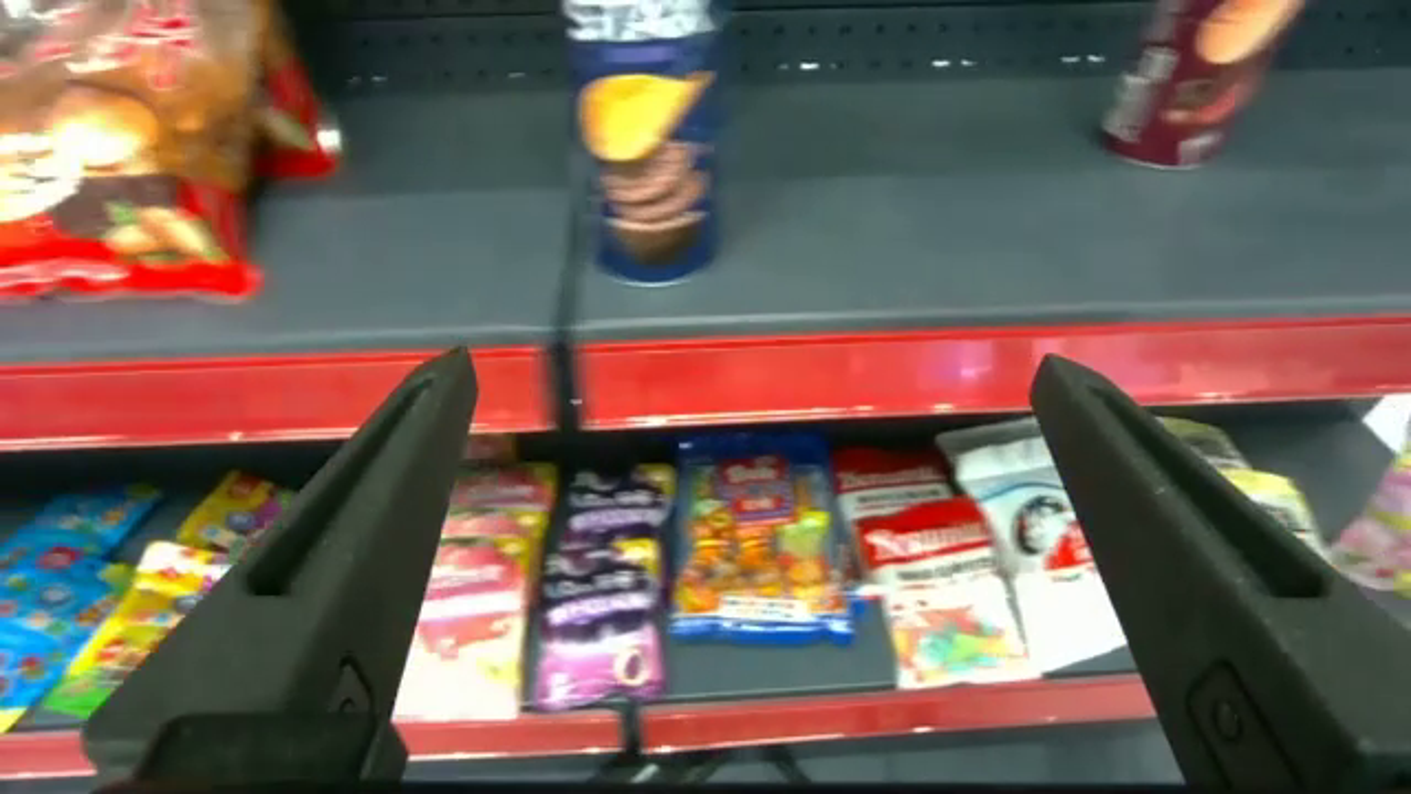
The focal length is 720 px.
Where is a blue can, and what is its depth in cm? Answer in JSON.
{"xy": [644, 56], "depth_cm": 28.4}
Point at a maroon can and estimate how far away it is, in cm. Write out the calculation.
Pixel: (1187, 87)
Endpoints: (1142, 43), (1250, 97)
Apparent size = sqrt((1250 - 1142)^2 + (97 - 43)^2) = 121 px
Real size: about 6.9 cm
Distance = focal length * real size / apparent size = 720 * 6.9 / 121 = 41.1 cm
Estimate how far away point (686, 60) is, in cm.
28.9
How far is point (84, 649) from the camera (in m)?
0.684
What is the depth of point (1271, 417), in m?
0.851
